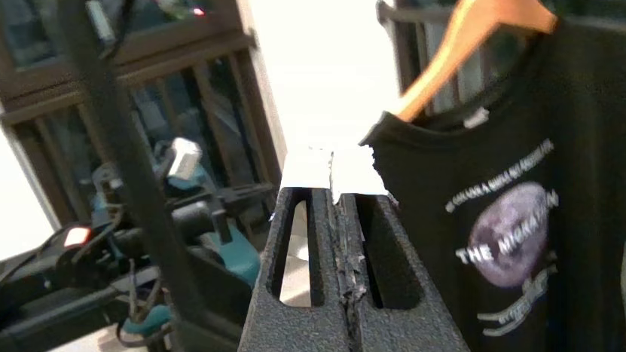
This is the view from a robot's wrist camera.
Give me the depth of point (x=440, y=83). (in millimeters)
540 millimetres
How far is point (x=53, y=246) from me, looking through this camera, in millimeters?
562 millimetres
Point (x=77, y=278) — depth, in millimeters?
562 millimetres
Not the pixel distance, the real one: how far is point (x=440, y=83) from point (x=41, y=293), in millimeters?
523 millimetres
